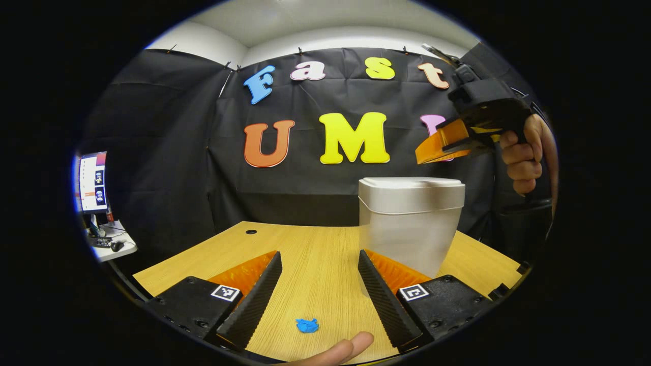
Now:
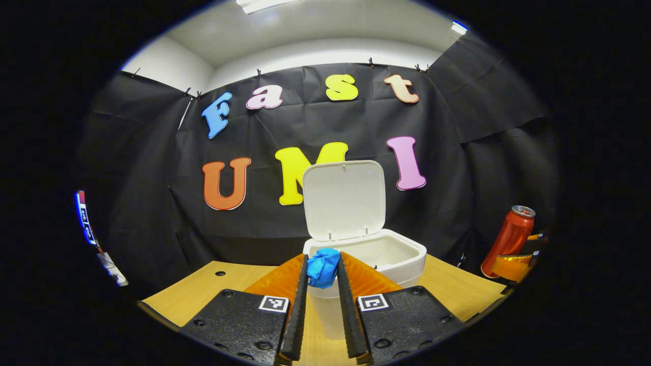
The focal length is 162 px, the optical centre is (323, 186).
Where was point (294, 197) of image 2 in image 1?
[335, 157]
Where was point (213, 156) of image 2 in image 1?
[256, 119]
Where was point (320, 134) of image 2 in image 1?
[361, 104]
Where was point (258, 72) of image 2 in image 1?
[299, 50]
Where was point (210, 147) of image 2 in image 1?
[253, 111]
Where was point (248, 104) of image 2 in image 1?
[292, 76]
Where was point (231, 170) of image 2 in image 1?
[274, 130]
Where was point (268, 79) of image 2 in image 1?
[310, 56]
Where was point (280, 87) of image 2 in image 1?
[322, 63]
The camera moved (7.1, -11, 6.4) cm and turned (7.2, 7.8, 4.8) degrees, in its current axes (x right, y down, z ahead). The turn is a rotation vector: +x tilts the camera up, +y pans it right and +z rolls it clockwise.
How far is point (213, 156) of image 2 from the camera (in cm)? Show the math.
In image 1: (256, 119)
Lens distortion: too large to triangulate
Estimated depth ≈ 69.8 cm
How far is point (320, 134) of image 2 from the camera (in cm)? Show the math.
In image 1: (361, 104)
Lens distortion: too large to triangulate
Estimated depth ≈ 74.6 cm
